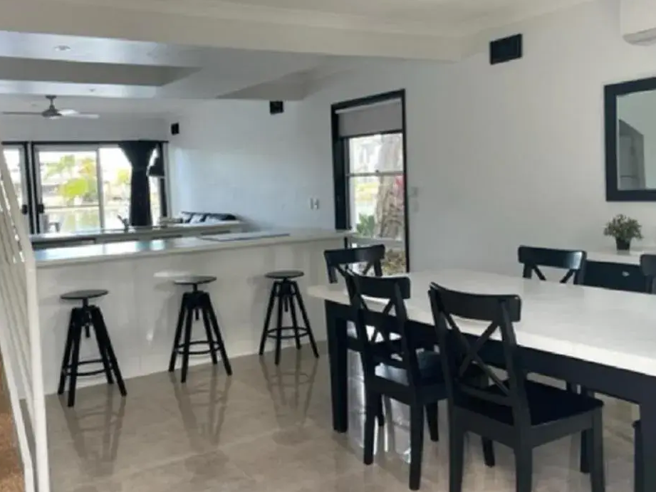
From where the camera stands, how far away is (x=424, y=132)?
607cm

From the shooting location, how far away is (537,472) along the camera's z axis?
310 cm

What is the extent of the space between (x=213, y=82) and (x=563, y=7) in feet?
10.9

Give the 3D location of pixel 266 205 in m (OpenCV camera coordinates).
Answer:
(-0.78, -0.51, 8.59)

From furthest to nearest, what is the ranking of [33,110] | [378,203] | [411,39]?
[33,110]
[378,203]
[411,39]

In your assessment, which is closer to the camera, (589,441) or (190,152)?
(589,441)

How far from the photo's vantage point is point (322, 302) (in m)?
5.76

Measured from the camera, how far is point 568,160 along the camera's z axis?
4.83 m

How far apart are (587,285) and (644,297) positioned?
141 cm

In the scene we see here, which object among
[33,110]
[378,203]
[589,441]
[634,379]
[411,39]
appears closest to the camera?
[634,379]

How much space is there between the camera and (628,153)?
447 centimetres

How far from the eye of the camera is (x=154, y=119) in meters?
11.1

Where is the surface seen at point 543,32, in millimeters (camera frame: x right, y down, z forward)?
(1514, -1507, 4900)

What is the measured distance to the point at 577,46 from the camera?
468 centimetres

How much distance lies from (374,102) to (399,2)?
2175mm

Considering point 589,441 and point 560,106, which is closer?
point 589,441

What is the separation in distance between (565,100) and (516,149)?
539mm

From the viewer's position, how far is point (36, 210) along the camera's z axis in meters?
10.4

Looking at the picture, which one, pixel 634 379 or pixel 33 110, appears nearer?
pixel 634 379

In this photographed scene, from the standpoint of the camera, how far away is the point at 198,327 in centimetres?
508

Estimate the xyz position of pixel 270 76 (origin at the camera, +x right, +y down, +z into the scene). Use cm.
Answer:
(-52, -152, 614)

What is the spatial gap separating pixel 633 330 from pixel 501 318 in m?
0.44

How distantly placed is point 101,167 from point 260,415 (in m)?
8.15
